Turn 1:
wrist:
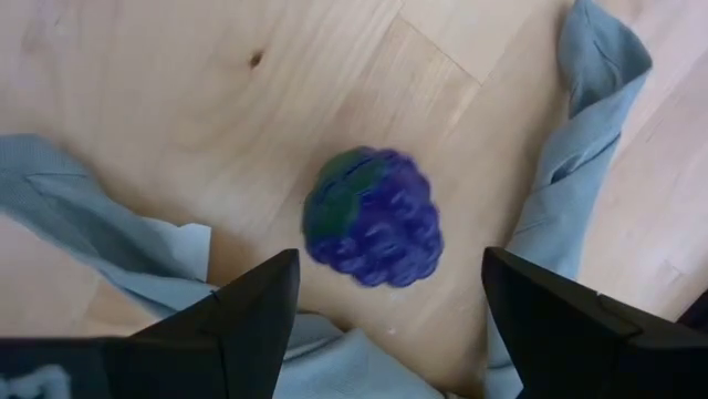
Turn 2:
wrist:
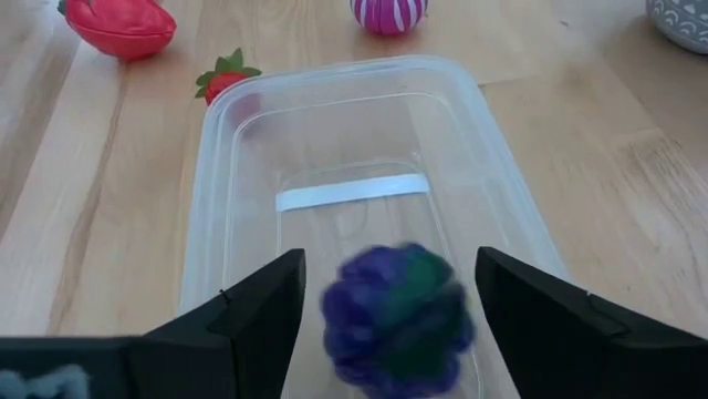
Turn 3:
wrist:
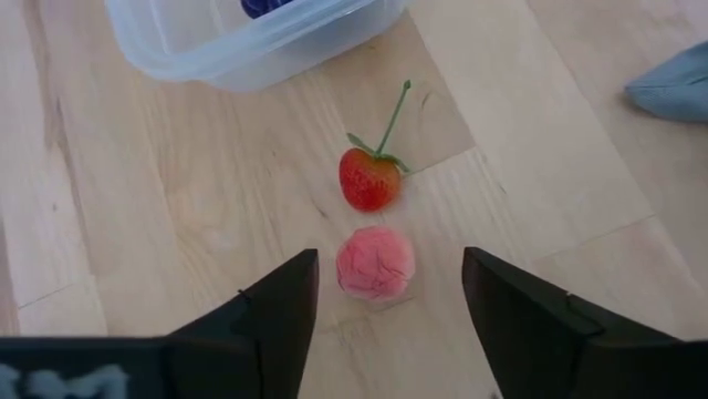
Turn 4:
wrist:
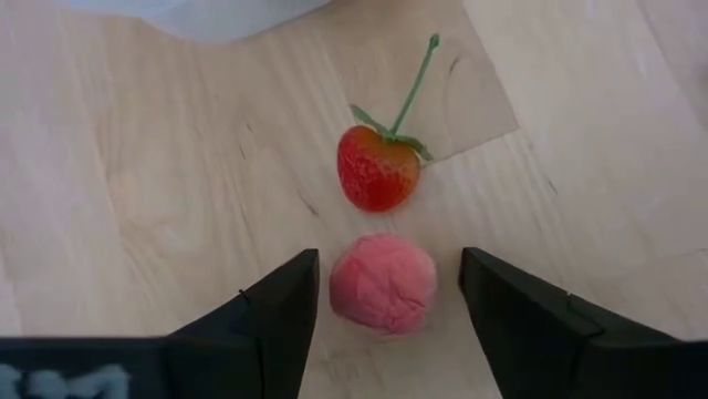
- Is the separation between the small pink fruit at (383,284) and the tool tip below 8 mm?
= No.
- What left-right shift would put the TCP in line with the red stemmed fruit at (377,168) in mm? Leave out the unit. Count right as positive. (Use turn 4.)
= -4
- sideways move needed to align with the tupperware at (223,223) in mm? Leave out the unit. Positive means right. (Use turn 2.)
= -64
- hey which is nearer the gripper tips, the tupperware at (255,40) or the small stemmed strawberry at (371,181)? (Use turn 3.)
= small stemmed strawberry
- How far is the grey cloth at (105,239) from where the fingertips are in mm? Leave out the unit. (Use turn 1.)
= 93
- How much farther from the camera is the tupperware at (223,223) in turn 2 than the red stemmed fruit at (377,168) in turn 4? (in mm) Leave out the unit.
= 47
